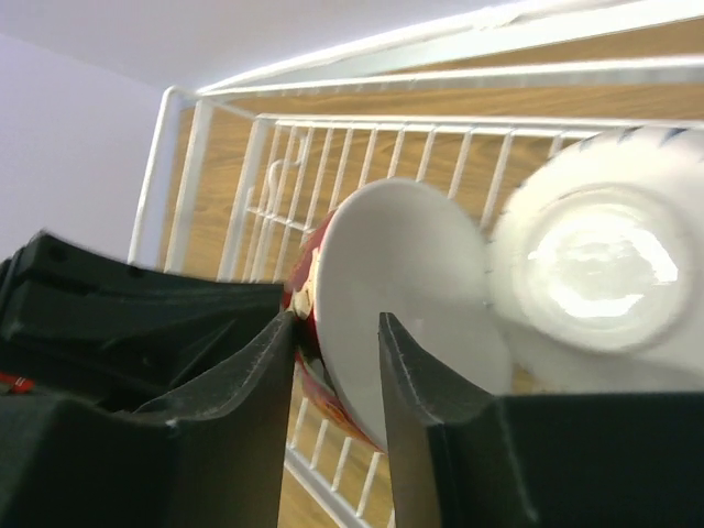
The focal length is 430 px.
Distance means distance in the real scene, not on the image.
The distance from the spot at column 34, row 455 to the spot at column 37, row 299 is 7 inches.
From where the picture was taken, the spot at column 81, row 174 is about 27 inches away.
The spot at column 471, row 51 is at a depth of 12 inches.
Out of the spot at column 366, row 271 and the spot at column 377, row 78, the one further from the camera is the spot at column 377, row 78.
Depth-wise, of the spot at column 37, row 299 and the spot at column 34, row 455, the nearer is the spot at column 34, row 455.
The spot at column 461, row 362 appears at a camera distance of 7 inches.
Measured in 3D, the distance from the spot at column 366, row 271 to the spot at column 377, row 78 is 10 inches.
